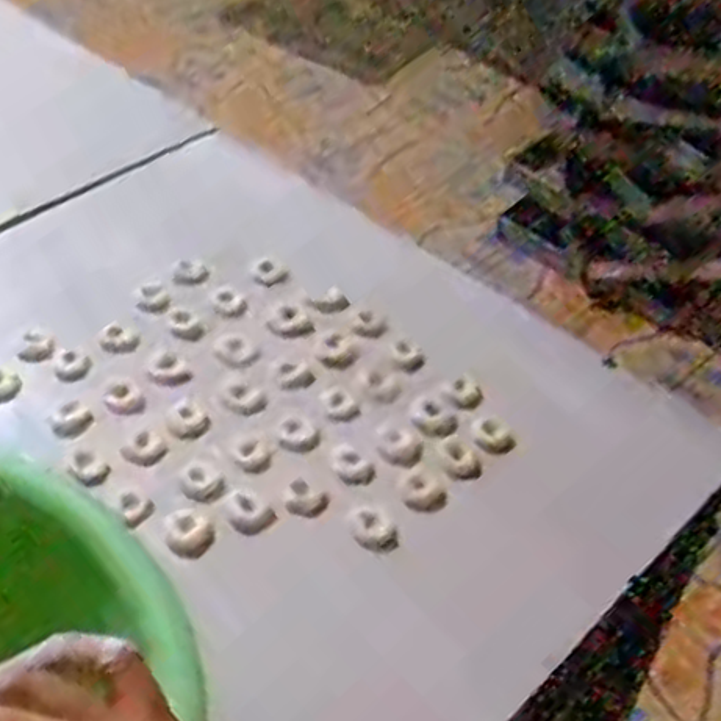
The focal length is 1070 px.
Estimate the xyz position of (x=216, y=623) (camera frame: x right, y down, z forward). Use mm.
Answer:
(-74, 135, 554)

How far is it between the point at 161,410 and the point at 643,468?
1.202 ft

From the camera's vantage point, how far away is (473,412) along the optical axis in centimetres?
66.8

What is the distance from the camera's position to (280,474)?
616mm

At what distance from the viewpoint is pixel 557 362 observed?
30.56 inches

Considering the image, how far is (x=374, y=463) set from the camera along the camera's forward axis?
2.060ft

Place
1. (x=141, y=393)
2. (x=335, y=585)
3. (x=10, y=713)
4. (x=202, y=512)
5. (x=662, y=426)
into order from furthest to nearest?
(x=662, y=426) > (x=141, y=393) > (x=202, y=512) > (x=335, y=585) > (x=10, y=713)

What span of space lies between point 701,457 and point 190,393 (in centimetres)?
36.1

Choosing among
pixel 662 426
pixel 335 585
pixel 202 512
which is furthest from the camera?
pixel 662 426

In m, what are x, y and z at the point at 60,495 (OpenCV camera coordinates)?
(-0.135, 0.060, 0.479)

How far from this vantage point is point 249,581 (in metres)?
0.557

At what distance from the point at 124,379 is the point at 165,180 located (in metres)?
0.275

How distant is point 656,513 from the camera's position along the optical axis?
824 millimetres

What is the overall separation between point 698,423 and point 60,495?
1.453ft

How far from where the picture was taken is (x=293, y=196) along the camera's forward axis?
891 mm

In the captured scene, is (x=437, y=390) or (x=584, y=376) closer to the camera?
(x=437, y=390)

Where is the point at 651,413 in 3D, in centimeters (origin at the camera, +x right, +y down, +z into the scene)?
(20.1, 3.7, 75.4)

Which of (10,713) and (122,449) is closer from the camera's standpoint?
(10,713)

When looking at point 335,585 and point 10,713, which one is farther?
point 335,585

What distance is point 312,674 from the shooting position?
1.751ft

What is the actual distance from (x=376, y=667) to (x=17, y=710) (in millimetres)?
291

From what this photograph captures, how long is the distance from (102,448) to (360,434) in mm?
152

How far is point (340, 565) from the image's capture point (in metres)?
0.557
